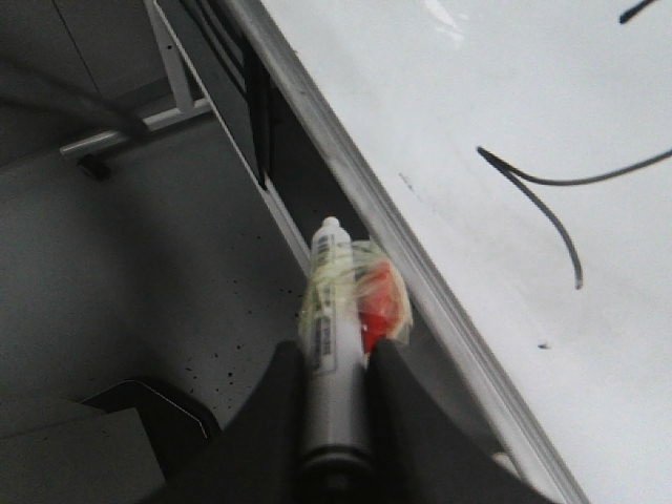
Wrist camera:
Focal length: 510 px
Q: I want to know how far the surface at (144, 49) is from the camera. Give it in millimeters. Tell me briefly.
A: It's about 1115 millimeters away.
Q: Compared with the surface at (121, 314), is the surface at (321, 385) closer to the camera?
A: Yep
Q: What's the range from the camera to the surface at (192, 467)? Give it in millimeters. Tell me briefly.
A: It's 68 millimeters away.
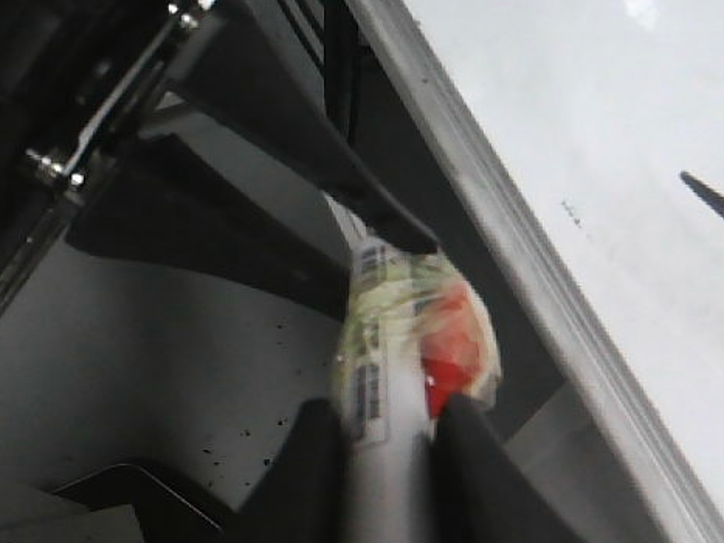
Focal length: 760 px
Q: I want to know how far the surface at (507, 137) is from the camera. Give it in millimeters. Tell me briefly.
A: It's about 283 millimeters away.
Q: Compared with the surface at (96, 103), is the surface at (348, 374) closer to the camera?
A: Yep
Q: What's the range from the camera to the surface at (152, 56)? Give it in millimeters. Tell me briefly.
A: It's 160 millimeters away.
